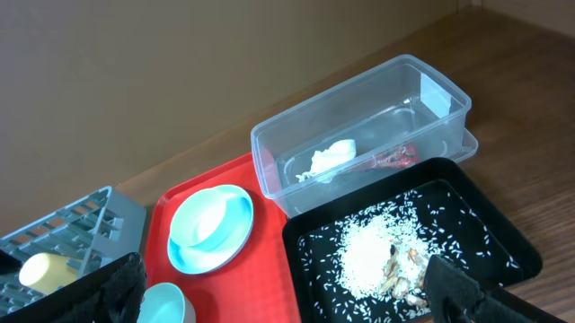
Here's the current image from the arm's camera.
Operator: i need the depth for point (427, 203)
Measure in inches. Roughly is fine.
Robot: 17 in
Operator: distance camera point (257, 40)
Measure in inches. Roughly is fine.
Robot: 26 in
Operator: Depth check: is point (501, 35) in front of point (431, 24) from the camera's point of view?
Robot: Yes
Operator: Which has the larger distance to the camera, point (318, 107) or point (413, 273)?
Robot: Point (318, 107)
